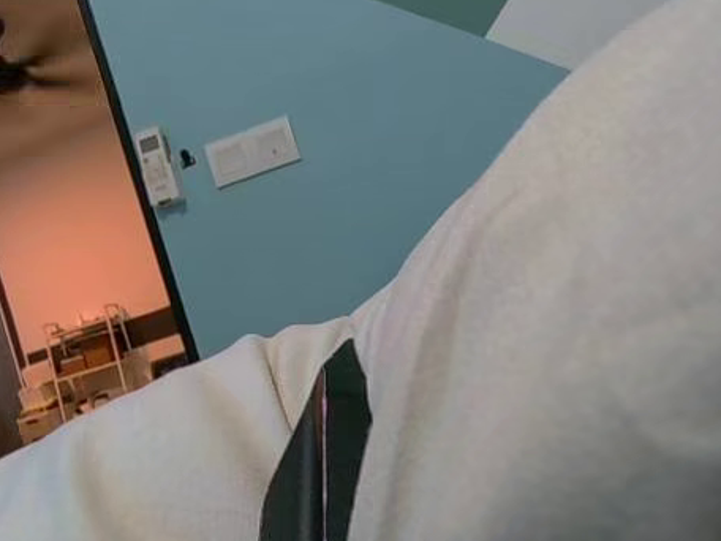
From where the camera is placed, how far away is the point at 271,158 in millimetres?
1125

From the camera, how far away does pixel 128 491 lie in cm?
10.3

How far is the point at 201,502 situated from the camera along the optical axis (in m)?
0.101

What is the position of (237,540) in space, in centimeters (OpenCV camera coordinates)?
(-1.9, 4.1, 9.7)

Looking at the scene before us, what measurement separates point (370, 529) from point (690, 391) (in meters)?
0.034

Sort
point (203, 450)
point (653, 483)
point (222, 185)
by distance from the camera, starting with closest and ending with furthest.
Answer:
point (653, 483) < point (203, 450) < point (222, 185)

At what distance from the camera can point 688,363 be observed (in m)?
0.059

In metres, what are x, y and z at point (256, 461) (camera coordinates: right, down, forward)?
(-0.017, 0.032, 0.107)

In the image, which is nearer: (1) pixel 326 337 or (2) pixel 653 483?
(2) pixel 653 483

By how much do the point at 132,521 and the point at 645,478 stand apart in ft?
0.251

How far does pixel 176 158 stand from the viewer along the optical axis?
114.1 cm

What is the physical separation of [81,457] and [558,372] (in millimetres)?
85

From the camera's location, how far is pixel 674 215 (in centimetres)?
6.2

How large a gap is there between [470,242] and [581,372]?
19mm

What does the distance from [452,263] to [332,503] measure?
0.030 metres

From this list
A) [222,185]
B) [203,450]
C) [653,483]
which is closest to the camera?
[653,483]

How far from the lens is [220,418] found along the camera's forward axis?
0.376 feet

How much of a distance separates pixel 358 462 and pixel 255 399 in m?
0.051

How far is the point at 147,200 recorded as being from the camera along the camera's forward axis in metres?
1.140

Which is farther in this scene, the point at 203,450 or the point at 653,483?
the point at 203,450

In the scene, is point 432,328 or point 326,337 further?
point 326,337

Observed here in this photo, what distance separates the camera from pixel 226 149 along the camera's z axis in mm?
1134

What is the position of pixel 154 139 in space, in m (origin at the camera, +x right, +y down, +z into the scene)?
(-0.372, -0.236, 1.147)
